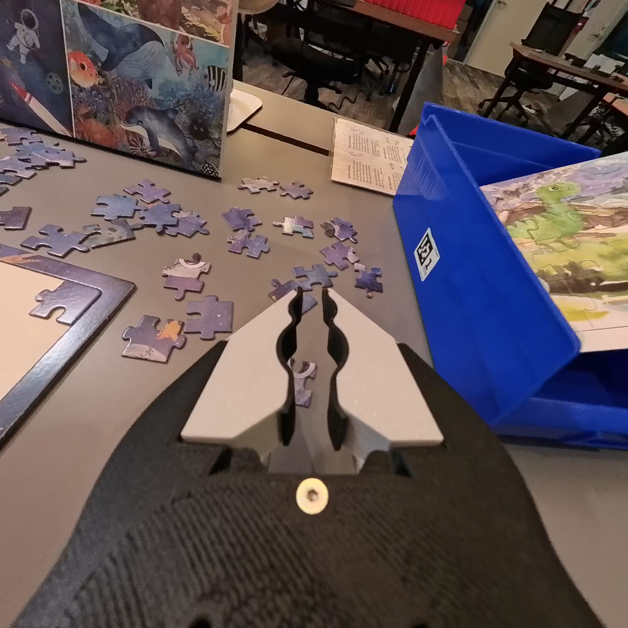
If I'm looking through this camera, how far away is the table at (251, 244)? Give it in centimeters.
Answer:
24.5 cm
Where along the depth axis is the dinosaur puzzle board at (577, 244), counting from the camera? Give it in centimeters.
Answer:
22.7 cm
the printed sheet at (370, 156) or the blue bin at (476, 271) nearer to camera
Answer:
the blue bin
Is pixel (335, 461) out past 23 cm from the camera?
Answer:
no
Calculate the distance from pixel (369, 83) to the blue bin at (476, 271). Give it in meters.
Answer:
4.138 m
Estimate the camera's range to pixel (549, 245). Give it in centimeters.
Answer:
23.5 cm
